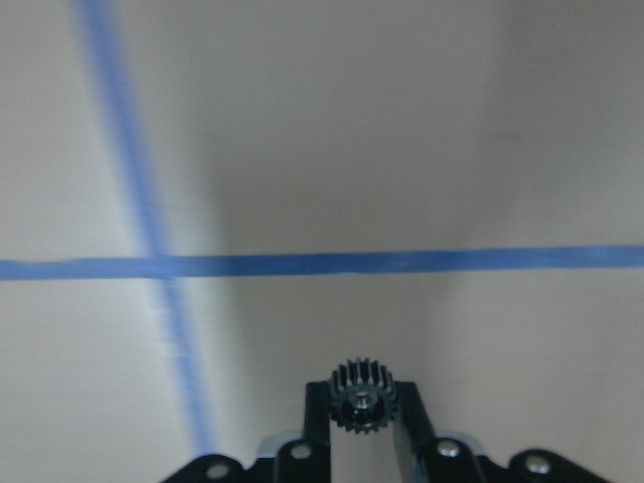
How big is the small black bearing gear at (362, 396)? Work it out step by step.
Actual size ≈ 2.2 cm
Edge pixels: (360, 359), (365, 432)
Size in pixels = √((365 - 360)² + (432 - 359)²) = 73 px
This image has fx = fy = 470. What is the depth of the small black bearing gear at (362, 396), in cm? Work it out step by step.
Depth = focal length · actual size / size in pixels = 470 · 2.2 / 73 = 14.2 cm
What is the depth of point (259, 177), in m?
0.192
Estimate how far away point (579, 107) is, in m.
0.176
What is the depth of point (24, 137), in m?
0.189
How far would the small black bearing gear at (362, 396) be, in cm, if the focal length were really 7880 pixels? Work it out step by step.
Depth = focal length · actual size / size in pixels = 7880 · 2.2 / 73 = 237.5 cm
